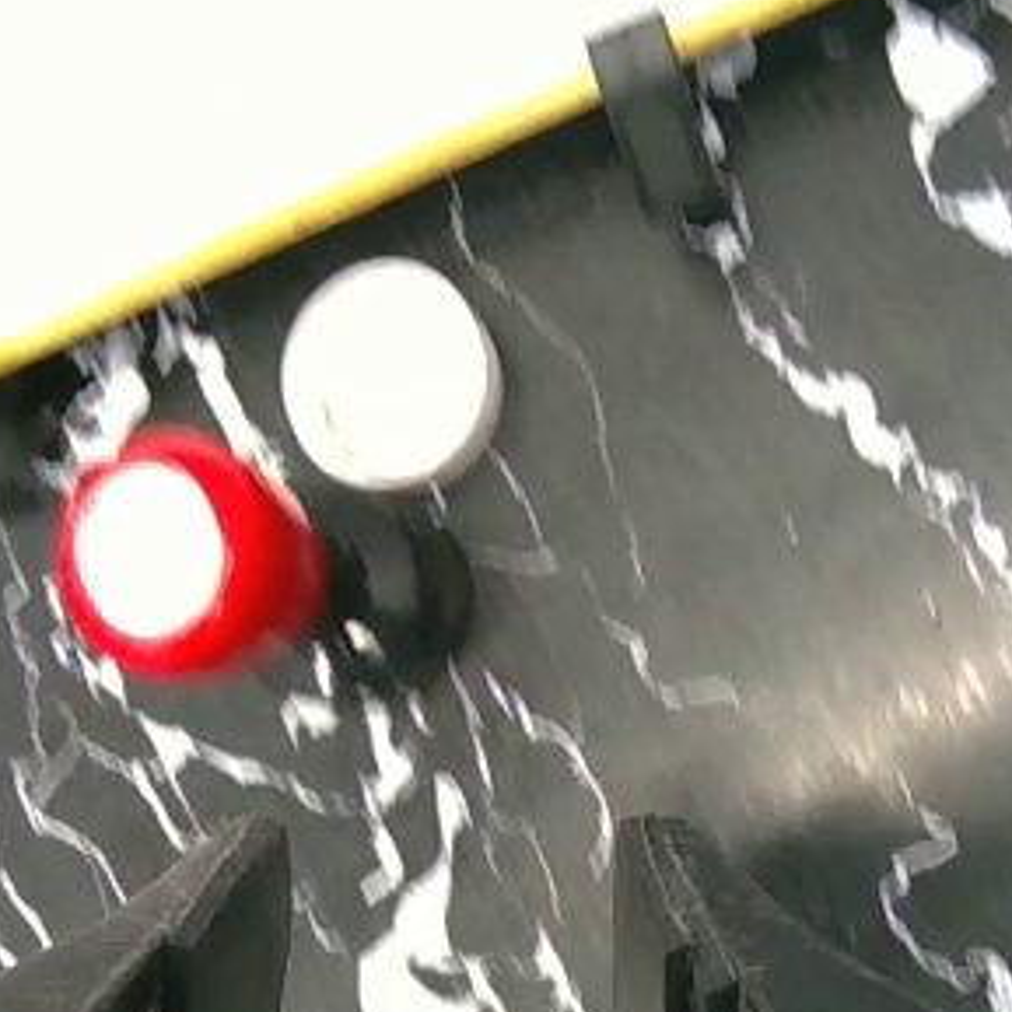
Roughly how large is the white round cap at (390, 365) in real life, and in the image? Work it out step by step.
True size ~ 4.3 cm
Endpoints: (390, 260), (390, 491)
Size in pixels = 491 - 260 = 231 px
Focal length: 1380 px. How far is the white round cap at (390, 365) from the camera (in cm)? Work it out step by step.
Distance = focal length * true size / size in pixels = 1380 * 4.3 / 231 = 25.7 cm
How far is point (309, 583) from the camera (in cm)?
20.9
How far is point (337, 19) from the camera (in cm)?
23.0
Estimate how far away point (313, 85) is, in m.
0.235
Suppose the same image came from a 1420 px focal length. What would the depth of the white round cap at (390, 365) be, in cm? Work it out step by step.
Distance = focal length * true size / size in pixels = 1420 * 4.3 / 231 = 26.4 cm
